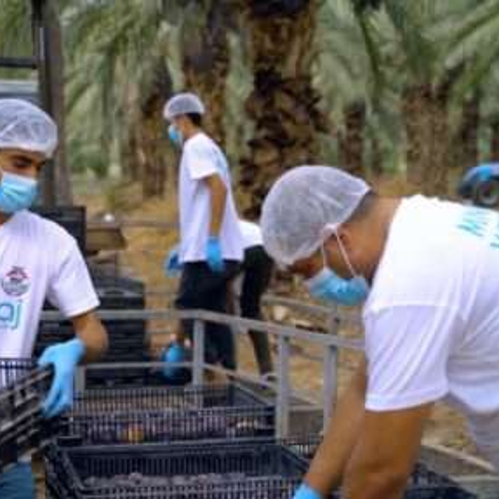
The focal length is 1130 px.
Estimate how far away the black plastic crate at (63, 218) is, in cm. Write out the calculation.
Endpoints: (33, 207), (86, 253)
True size ≈ 39.6 cm
Size in the image = √((86 - 33)² + (253 - 207)²) = 70 px
Distance from the camera = focal length · true size / size in the image = 1130 · 39.6 / 70 = 639.3 cm
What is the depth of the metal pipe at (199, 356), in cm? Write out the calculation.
Endpoints: (198, 319), (198, 385)
True size ≈ 32.3 cm
Size in the image = 385 - 319 = 66 px
Distance from the camera = focal length · true size / size in the image = 1130 · 32.3 / 66 = 553.0 cm
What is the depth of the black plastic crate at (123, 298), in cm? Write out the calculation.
Endpoints: (99, 298), (144, 298)
True size ≈ 25.4 cm
Size in the image = 144 - 99 = 45 px
Distance from the camera = focal length · true size / size in the image = 1130 · 25.4 / 45 = 637.8 cm
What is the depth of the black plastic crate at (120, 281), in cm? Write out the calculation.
Endpoints: (92, 281), (142, 281)
True size ≈ 29.5 cm
Size in the image = 142 - 92 = 50 px
Distance from the camera = focal length · true size / size in the image = 1130 · 29.5 / 50 = 666.7 cm
